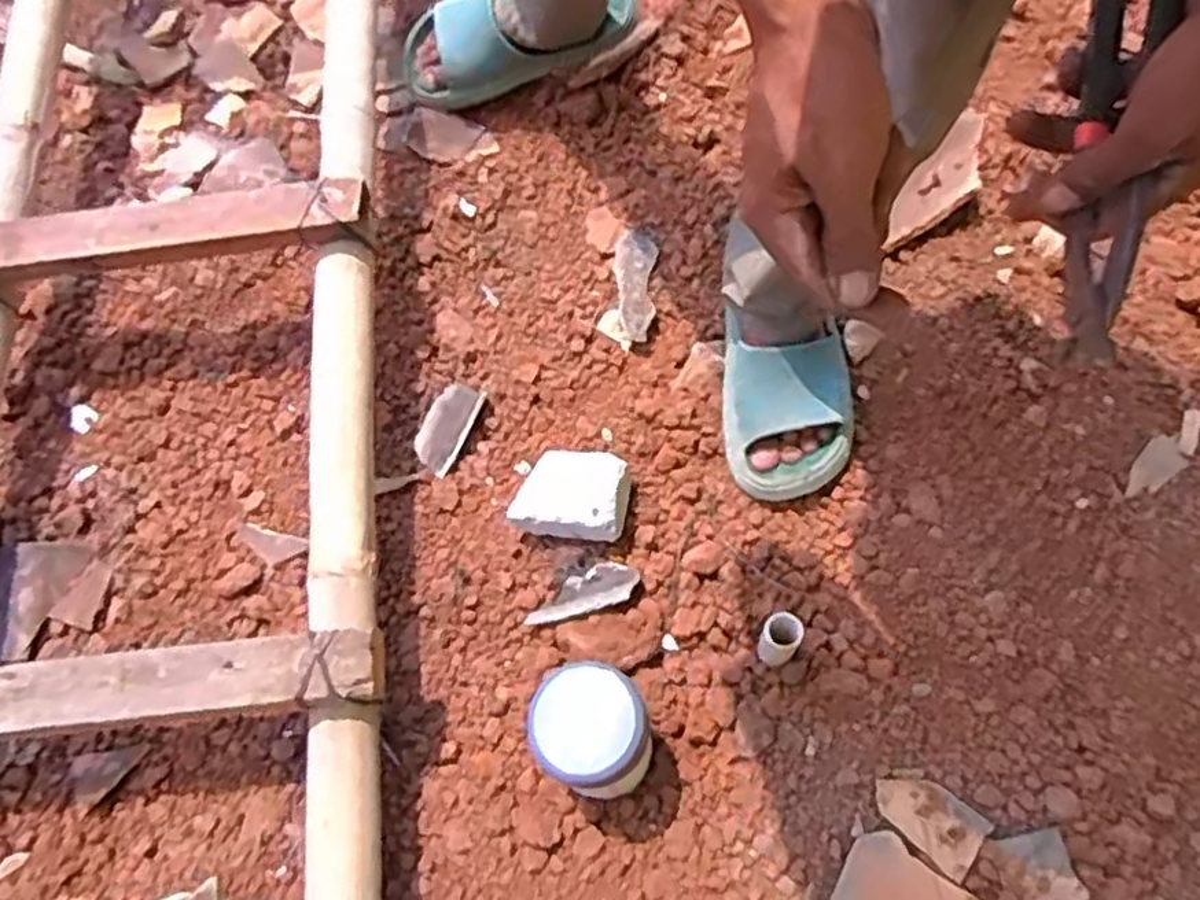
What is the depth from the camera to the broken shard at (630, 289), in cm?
100.4
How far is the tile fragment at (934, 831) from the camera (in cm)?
76.3
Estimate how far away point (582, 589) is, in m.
0.858
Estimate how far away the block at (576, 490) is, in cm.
88.2
